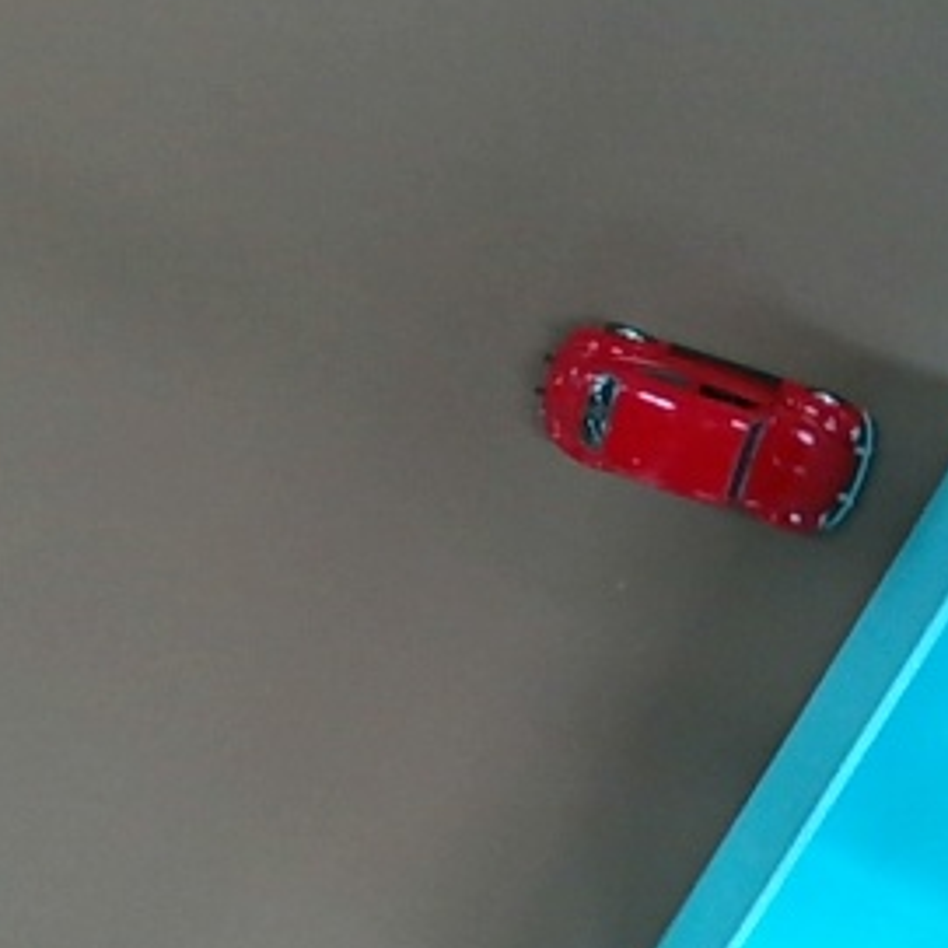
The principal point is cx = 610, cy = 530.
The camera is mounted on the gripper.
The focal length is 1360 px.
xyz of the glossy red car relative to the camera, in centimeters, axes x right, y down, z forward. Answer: (2.7, -2.9, 38.1)
